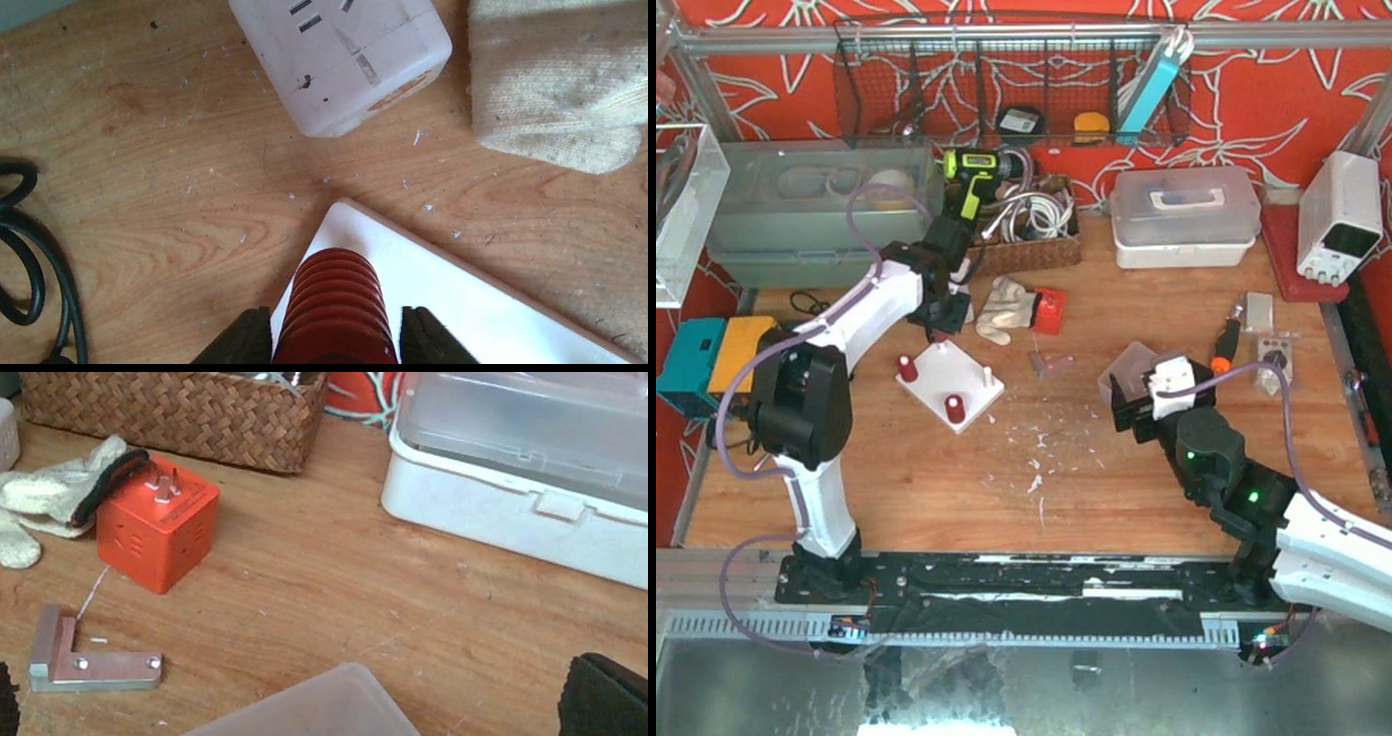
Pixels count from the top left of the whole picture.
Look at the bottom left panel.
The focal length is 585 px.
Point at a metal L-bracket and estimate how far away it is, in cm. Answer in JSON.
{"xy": [92, 660], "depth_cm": 32.8}
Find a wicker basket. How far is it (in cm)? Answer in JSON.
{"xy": [175, 390], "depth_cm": 47.5}
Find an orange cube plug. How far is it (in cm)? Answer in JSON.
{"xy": [157, 524], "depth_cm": 35.5}
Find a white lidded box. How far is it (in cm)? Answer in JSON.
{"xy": [572, 466], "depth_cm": 42.1}
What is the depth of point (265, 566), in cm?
42.5
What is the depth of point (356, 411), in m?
0.66
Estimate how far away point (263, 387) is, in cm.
46.0
